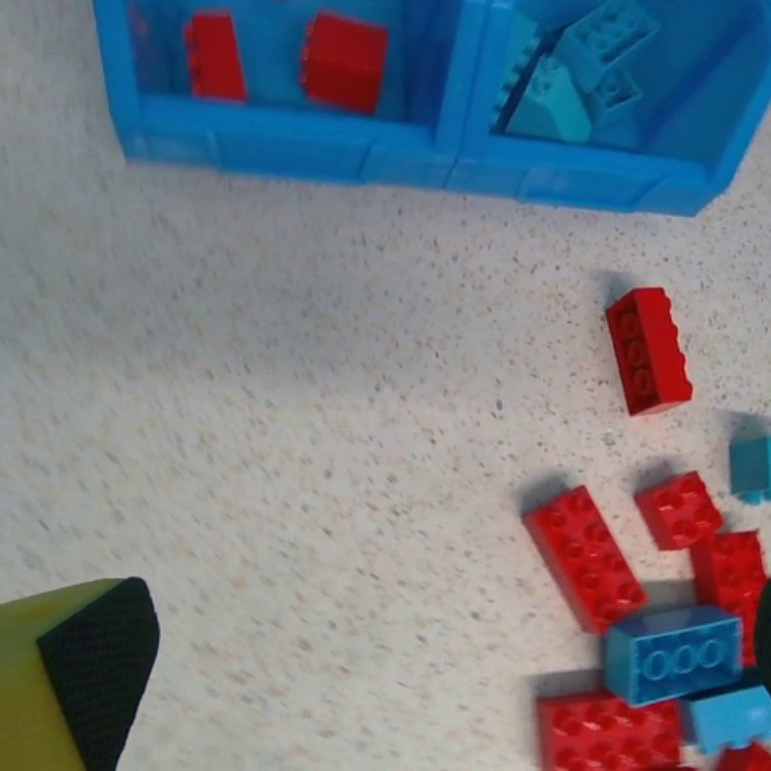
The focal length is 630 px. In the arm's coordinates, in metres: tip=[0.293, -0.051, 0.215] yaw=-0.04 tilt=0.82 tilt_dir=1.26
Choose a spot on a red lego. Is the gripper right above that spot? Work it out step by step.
Red lego: at (601, 590)
Spot straight below the gripper: (330, 594)
Error right in the image ≈ 0.125 m
Error up in the image ≈ 0.003 m
Image right, in the arm's axes = (cos(yaw), sin(yaw)) = (cos(-0.04), sin(-0.04)) = (0.999, -0.040)
Image up, in the arm's axes = (-sin(yaw), cos(yaw)) = (0.040, 0.999)
Move = error right × image right + error up × image up = 0.125 × (0.999, -0.040) + 0.003 × (0.040, 0.999) = (0.125, -0.002) m
Target = tip + move = (0.293, -0.051) + (0.125, -0.002) = (0.418, -0.053) m
Distance to move = √(0.125² + (-0.002)²) = 0.125 m
Lined up (within 0.02 m)? 0.125 ≥ 0.02, so no
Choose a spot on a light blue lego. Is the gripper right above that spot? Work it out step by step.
Light blue lego: at (665, 654)
Spot straight below the gripper: (330, 594)
Error right in the image ≈ 0.149 m
Error up in the image ≈ -0.025 m
Image right, in the arm's axes = (cos(yaw), sin(yaw)) = (cos(-0.04), sin(-0.04)) = (0.999, -0.040)
Image up, in the arm's axes = (-sin(yaw), cos(yaw)) = (0.040, 0.999)
Move = error right × image right + error up × image up = 0.149 × (0.999, -0.040) + (-0.025) × (0.040, 0.999) = (0.148, -0.031) m
Target = tip + move = (0.293, -0.051) + (0.148, -0.031) = (0.441, -0.082) m
Distance to move = √(0.148² + (-0.031)²) = 0.151 m
Lined up (within 0.02 m)? 0.151 ≥ 0.02, so no
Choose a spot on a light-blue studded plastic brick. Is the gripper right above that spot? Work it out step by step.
Light-blue studded plastic brick: at (551, 111)
Spot straight below the gripper: (330, 594)
Error right in the image ≈ 0.100 m
Error up in the image ≈ 0.252 m
Image right, in the arm's axes = (cos(yaw), sin(yaw)) = (cos(-0.04), sin(-0.04)) = (0.999, -0.040)
Image up, in the arm's axes = (-sin(yaw), cos(yaw)) = (0.040, 0.999)
Move = error right × image right + error up × image up = 0.100 × (0.999, -0.040) + 0.252 × (0.040, 0.999) = (0.110, 0.248) m
Target = tip + move = (0.293, -0.051) + (0.110, 0.248) = (0.403, 0.197) m
Distance to move = √(0.110² + 0.248²) = 0.271 m
Lined up (within 0.02 m)? 0.271 ≥ 0.02, so no
